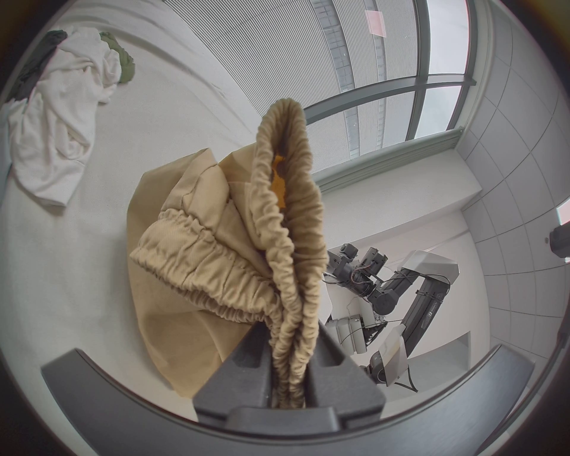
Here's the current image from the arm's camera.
Verify: the spot at (378, 158) has smaller depth from the camera than the spot at (356, 131). Yes or no?
no

Could you estimate how far the spot at (412, 173) is from the camera? No need to be exact. Spell it out.
one hundred sixty-six centimetres

Give me the direct distance from the spot at (411, 222) to the spot at (356, 131). No need to be exact. Spell it out.
one hundred thirty-six centimetres

